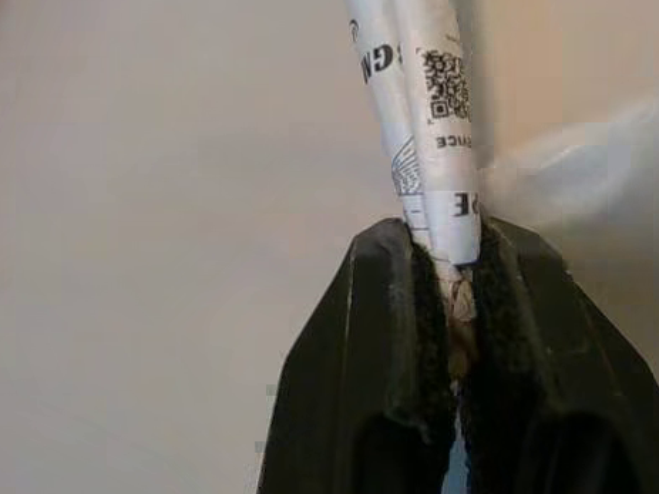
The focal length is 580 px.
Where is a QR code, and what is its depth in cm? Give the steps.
Pixel: (447, 87)
Endpoints: (441, 51), (451, 116)
Size in the image = √((451 − 441)² + (116 − 51)²) = 66 px
True size ≈ 1.0 cm
Distance = focal length × true size ÷ size in the image = 580 × 1.0 ÷ 66 = 8.8 cm
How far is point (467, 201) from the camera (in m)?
0.082
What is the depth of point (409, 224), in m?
0.084
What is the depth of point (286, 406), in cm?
6.3
